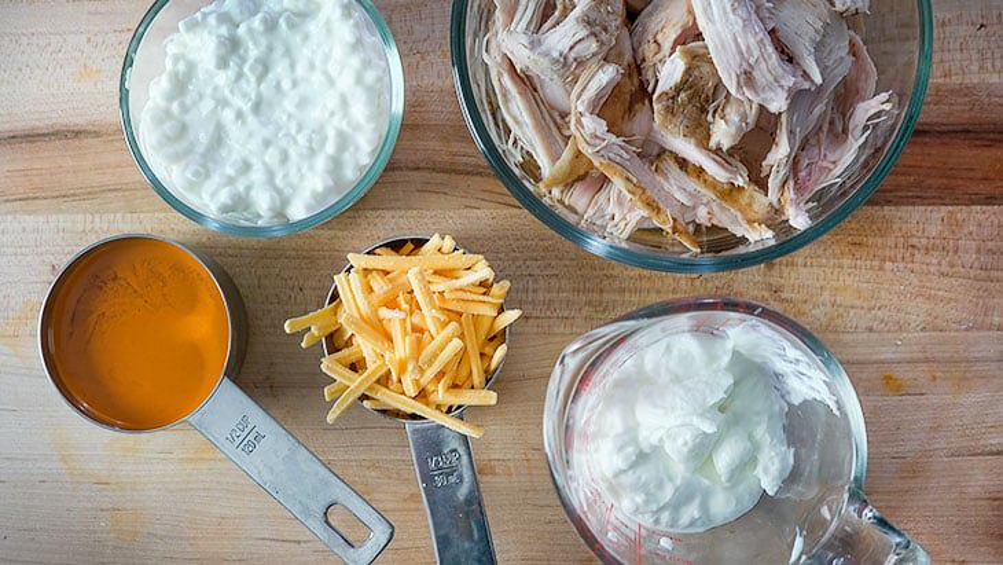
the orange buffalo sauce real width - 6.8 cm
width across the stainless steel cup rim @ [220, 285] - 7.2 cm
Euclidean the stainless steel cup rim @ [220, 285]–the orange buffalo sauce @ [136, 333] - 3.7 cm
